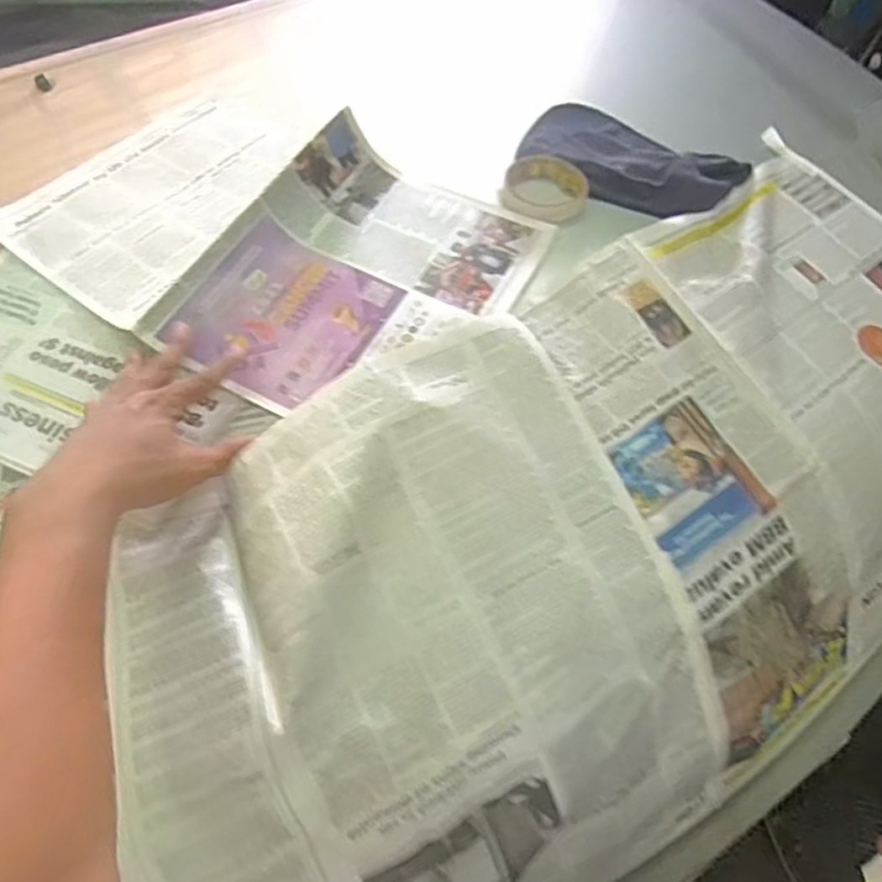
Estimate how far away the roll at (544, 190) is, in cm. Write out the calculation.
Endpoints: (499, 190), (589, 190)
Physical size ≈ 9.5 cm
Apparent size = 589 - 499 = 90 px
Focal length ≈ 640 px
Depth = focal length × physical size / apparent size = 640 × 9.5 / 90 = 67.6 cm
